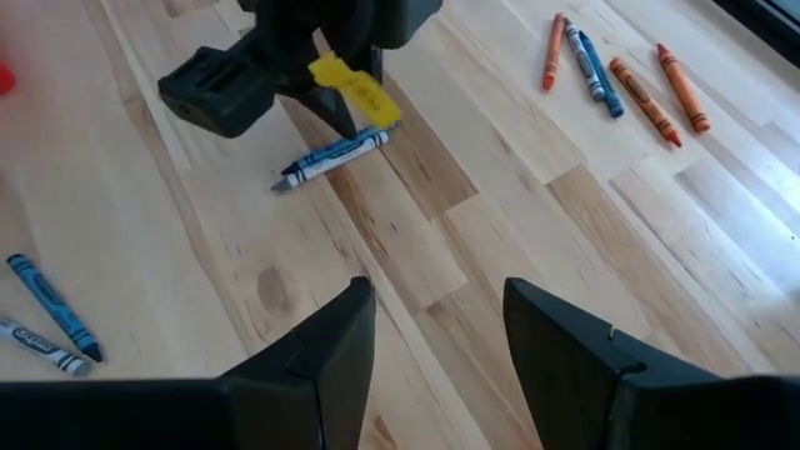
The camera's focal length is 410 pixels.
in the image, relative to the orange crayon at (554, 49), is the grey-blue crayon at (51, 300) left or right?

left

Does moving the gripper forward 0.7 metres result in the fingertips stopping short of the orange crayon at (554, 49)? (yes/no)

no

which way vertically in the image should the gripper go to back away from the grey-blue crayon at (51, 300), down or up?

up

